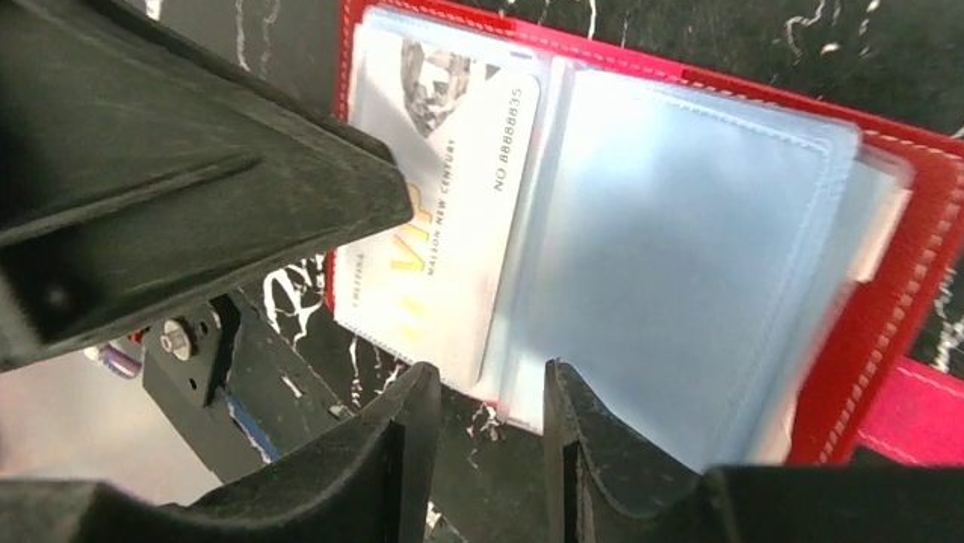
Question: Tell me if the tool tip is pointed at the red card holder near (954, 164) with no more than 40 mm of miss.
(A) No
(B) Yes
Answer: A

Question: How much more forward travel do the fingers need to be level with the pale credit card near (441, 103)?
(A) 31 mm
(B) 218 mm
(C) 60 mm
(D) 114 mm
Answer: C

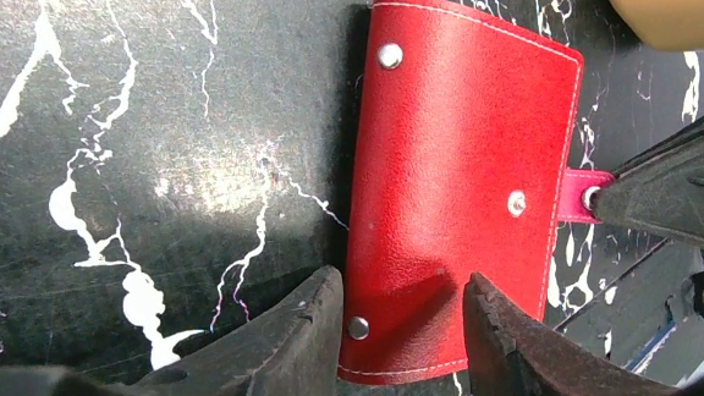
Question: How much more forward travel do the fingers need to be level with the red card holder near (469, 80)?
(A) 62 mm
(B) 39 mm
Answer: B

